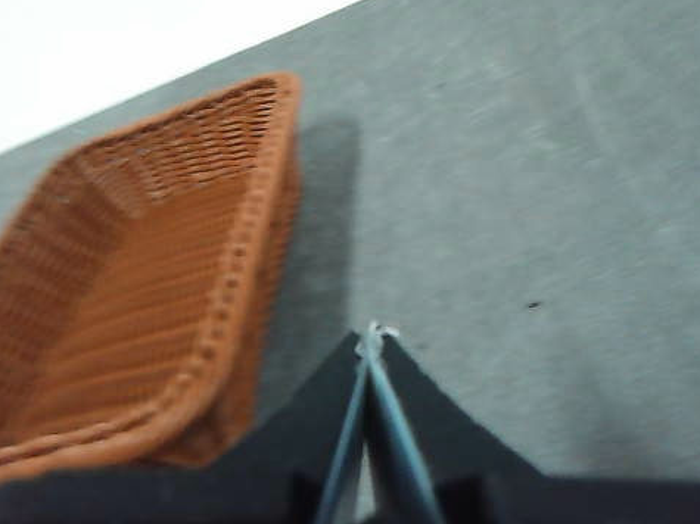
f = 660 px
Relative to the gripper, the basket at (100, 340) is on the left.
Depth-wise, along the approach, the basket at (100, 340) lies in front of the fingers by 21 centimeters.
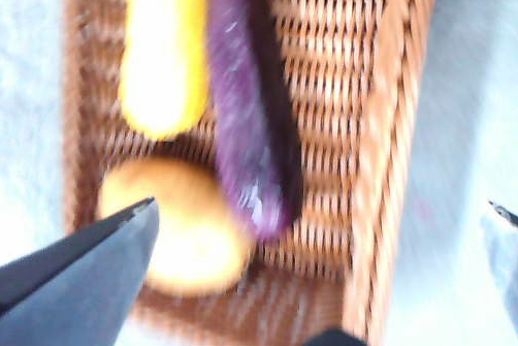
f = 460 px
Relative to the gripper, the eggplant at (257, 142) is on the left.
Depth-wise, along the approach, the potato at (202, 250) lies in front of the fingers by 8 centimeters.
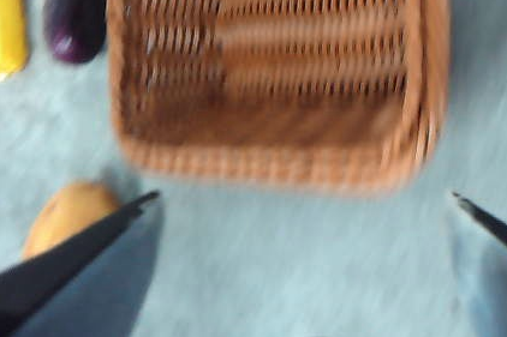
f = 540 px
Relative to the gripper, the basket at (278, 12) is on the left.
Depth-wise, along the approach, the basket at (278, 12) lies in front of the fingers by 18 centimeters.
